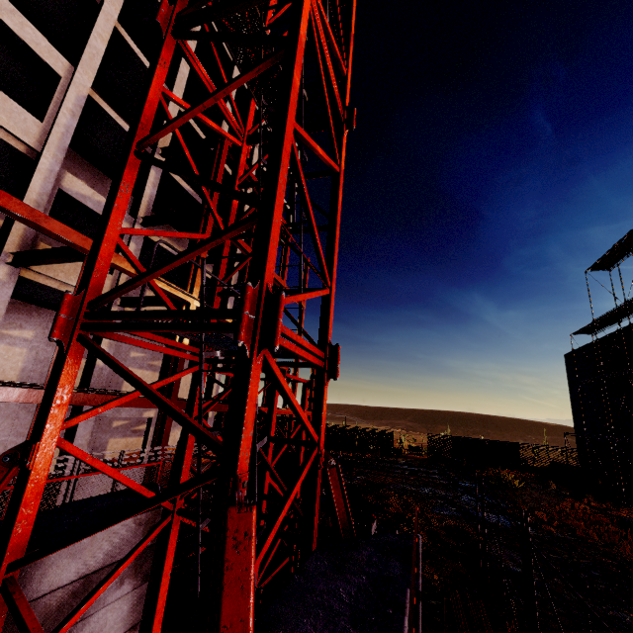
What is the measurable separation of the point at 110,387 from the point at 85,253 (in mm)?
11760

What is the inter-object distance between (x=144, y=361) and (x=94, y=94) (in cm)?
1396

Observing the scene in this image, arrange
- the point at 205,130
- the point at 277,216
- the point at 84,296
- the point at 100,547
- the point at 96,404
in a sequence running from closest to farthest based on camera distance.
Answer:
the point at 277,216 < the point at 84,296 < the point at 100,547 < the point at 96,404 < the point at 205,130

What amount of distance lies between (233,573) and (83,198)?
14.9m

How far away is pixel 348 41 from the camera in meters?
7.09

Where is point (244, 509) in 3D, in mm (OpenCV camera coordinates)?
(-523, 1412, 2311)

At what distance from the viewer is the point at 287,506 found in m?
3.62

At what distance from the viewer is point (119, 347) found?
18.3 m

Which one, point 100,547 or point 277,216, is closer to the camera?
point 277,216

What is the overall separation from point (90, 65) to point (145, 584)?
56.7 feet

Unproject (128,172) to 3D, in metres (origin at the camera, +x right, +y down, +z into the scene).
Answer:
(-2.55, -1.95, 4.29)

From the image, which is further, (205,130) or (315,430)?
(205,130)

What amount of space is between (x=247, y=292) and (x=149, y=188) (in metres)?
15.7

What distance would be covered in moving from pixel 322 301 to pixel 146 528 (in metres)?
4.47

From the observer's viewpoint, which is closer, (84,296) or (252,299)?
(252,299)

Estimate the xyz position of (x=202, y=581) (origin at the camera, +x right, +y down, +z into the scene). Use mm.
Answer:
(-862, 1997, 2389)

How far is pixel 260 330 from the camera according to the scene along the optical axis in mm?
2938

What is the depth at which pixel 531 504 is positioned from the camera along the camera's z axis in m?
17.8

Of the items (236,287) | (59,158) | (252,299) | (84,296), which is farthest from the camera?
(236,287)

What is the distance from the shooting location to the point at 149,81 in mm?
4711

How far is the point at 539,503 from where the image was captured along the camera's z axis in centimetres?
1820

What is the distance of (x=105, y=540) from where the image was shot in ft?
13.8

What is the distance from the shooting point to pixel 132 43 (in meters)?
14.8
